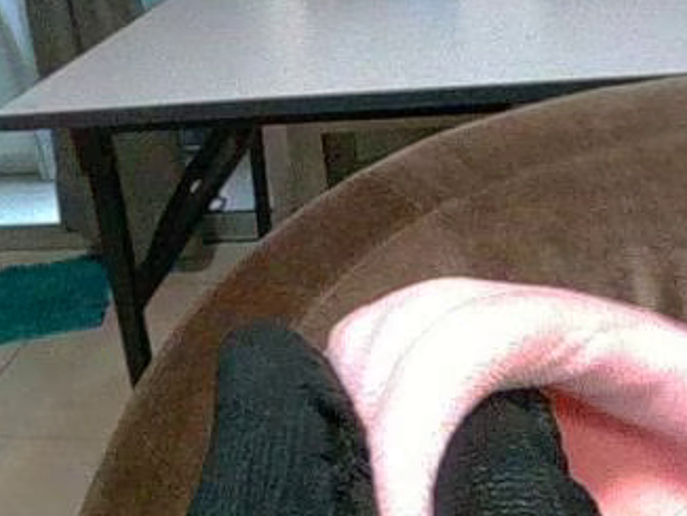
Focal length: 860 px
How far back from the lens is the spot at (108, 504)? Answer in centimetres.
Maybe 39.3 centimetres.
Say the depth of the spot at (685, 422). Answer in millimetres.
Around 95 millimetres.
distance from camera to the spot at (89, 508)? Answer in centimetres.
It's about 39.6 centimetres away.
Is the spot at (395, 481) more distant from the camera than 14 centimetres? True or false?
False.
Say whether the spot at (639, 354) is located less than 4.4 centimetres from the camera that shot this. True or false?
False.
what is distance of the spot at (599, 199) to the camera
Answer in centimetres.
I'd estimate 51.3 centimetres.
